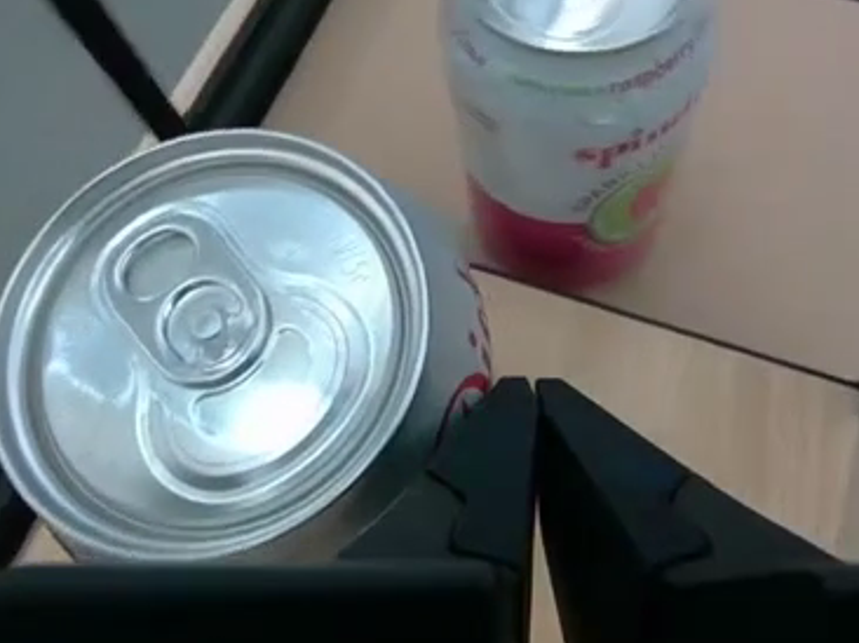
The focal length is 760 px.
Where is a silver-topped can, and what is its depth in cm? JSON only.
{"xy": [228, 378], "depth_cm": 10.7}
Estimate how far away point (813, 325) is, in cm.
25.1
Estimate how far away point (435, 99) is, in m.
0.304
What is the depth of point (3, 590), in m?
0.035
